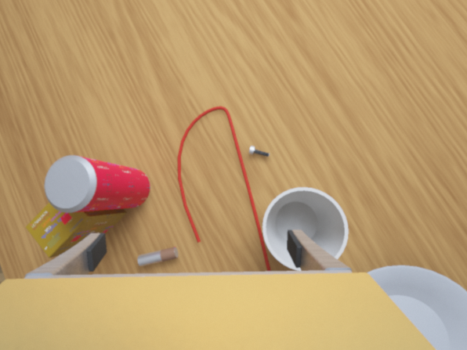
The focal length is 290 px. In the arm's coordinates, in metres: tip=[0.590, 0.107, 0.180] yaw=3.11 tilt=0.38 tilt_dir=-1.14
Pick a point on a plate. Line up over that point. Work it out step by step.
Plate: pixel (428, 304)
Spot straight below the gripper: (235, 216)
Offset right in the image ~ 0.210 m
Offset up in the image ~ -0.095 m
Image right, in the arm's axes = (cos(yaw), sin(yaw)) = (cos(3.11), sin(3.11)) = (-1.000, 0.032)
Image up, in the arm's axes = (-sin(yaw), cos(yaw)) = (-0.032, -1.000)
Move = offset right * image right + offset up * image up = 0.210 * (-1.000, 0.032) + (-0.095) * (-0.032, -1.000) = (-0.207, 0.102) m
Goal = tip + move = (0.590, 0.107) + (-0.207, 0.102) = (0.383, 0.209) m
Distance to move = sqrt((-0.207)**2 + 0.102**2) = 0.231 m
Already lined up (within 0.02 m)? 0.231 >= 0.02, so no
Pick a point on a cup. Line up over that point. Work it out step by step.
Cup: pixel (306, 218)
Spot straight below the gripper: (235, 216)
Offset right in the image ~ 0.086 m
Offset up in the image ~ -0.002 m
Image right, in the arm's axes = (cos(yaw), sin(yaw)) = (cos(3.11), sin(3.11)) = (-1.000, 0.032)
Image up, in the arm's axes = (-sin(yaw), cos(yaw)) = (-0.032, -1.000)
Move = offset right * image right + offset up * image up = 0.086 * (-1.000, 0.032) + (-0.002) * (-0.032, -1.000) = (-0.086, 0.005) m
Goal = tip + move = (0.590, 0.107) + (-0.086, 0.005) = (0.504, 0.112) m
Distance to move = sqrt((-0.086)**2 + 0.005**2) = 0.086 m
Already lined up (within 0.02 m)? 0.086 >= 0.02, so no
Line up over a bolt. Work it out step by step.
Bolt: pixel (258, 152)
Spot straight below the gripper: (235, 216)
Offset right in the image ~ 0.030 m
Offset up in the image ~ 0.080 m
Image right, in the arm's axes = (cos(yaw), sin(yaw)) = (cos(3.11), sin(3.11)) = (-1.000, 0.032)
Image up, in the arm's axes = (-sin(yaw), cos(yaw)) = (-0.032, -1.000)
Move = offset right * image right + offset up * image up = 0.030 * (-1.000, 0.032) + 0.080 * (-0.032, -1.000) = (-0.033, -0.079) m
Goal = tip + move = (0.590, 0.107) + (-0.033, -0.079) = (0.557, 0.028) m
Distance to move = sqrt((-0.033)**2 + (-0.079)**2) = 0.086 m
Already lined up (within 0.02 m)? 0.086 >= 0.02, so no
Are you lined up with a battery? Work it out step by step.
Battery: pixel (157, 256)
Spot straight below the gripper: (235, 216)
Offset right in the image ~ -0.098 m
Offset up in the image ~ -0.048 m
Image right, in the arm's axes = (cos(yaw), sin(yaw)) = (cos(3.11), sin(3.11)) = (-1.000, 0.032)
Image up, in the arm's axes = (-sin(yaw), cos(yaw)) = (-0.032, -1.000)
Move = offset right * image right + offset up * image up = -0.098 * (-1.000, 0.032) + (-0.048) * (-0.032, -1.000) = (0.100, 0.045) m
Goal = tip + move = (0.590, 0.107) + (0.100, 0.045) = (0.690, 0.152) m
Distance to move = sqrt(0.100**2 + 0.045**2) = 0.110 m
Lined up (within 0.02 m)? 0.110 >= 0.02, so no
